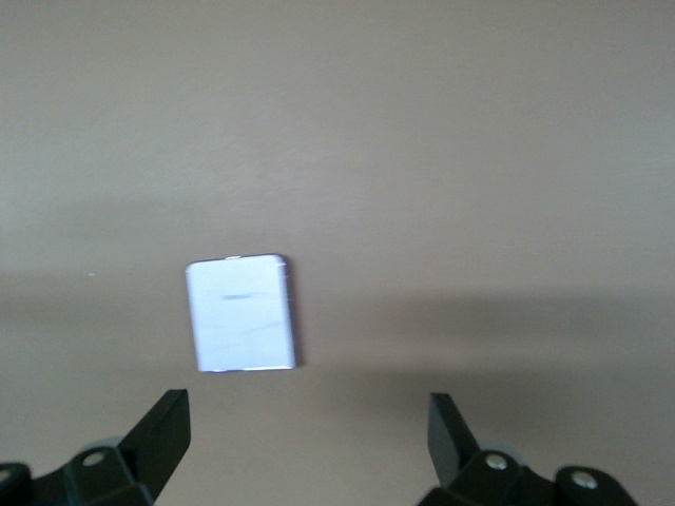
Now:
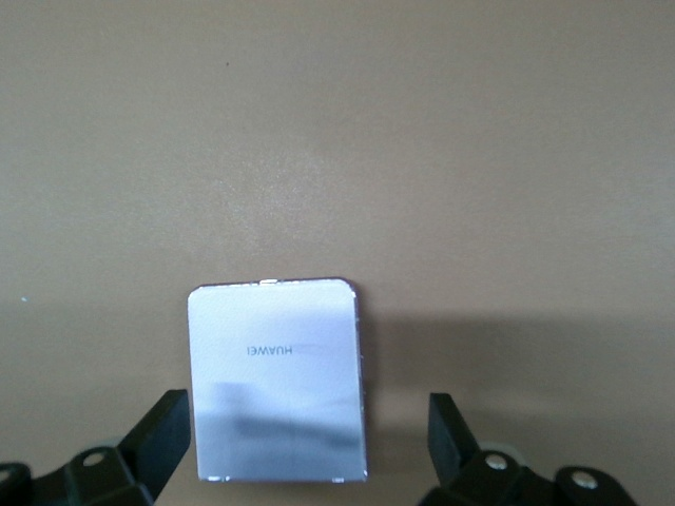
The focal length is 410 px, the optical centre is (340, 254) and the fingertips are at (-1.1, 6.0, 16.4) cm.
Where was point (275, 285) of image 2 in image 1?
[238, 260]
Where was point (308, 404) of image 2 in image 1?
[258, 327]
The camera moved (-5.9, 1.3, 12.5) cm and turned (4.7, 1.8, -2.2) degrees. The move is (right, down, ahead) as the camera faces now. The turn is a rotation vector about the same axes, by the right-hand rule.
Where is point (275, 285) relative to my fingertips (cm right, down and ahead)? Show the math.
Match in image 1: (238, 260)
Lens distortion: small
With the camera's turn undone = (238, 260) rotated by (-4.7, -1.8, 2.2) degrees = (223, 290)
Disparity in x = 223 - 275 = -52 px
Pixels from centre = 223 - 340 = -117 px
Depth = (focal length * move right - pixels from centre * move ahead) / disparity = (410 * (-5.9) - (-117) * 12.5) / (-52) = (-2419 - (-1462.5)) / (-52) = -956.5 / (-52) = 18.4 cm
Right of the camera = (x - centre x) * depth / focal length = (275 - 340) * 18.4 / 410 = -2.9 cm
Down from the camera = (y - centre y) * depth / focal length = (285 - 254) * 18.4 / 410 = 1.4 cm
From the fingertips = (right, down, depth) - fingertips = (-2.9, 1.4, 18.4) - (-1.1, 6.0, 16.4) = (-1.8, -4.6, 2.0) cm
Between the fingers? no
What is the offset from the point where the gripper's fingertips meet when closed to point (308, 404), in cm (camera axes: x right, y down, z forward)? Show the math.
Match in image 1: (258, 327)
Lens distortion: small
With the camera's turn undone = (258, 327) rotated by (-4.7, -1.8, 2.2) degrees = (239, 359)
Disparity in x = 239 - 308 = -69 px
Pixels from centre = 239 - 340 = -101 px
Depth = (focal length * move right - pixels from centre * move ahead) / disparity = (410 * (-5.9) - (-101) * 12.5) / (-69) = (-2419 - (-1262.5)) / (-69) = -1156.5 / (-69) = 16.8 cm
Right of the camera = (x - centre x) * depth / focal length = (308 - 340) * 16.8 / 410 = -1.3 cm
Down from the camera = (y - centre y) * depth / focal length = (404 - 254) * 16.8 / 410 = 6.1 cm
From the fingertips = (right, down, depth) - fingertips = (-1.3, 6.1, 16.8) - (-1.1, 6.0, 16.4) = (-0.2, 0.1, 0.4) cm
Between the fingers? yes
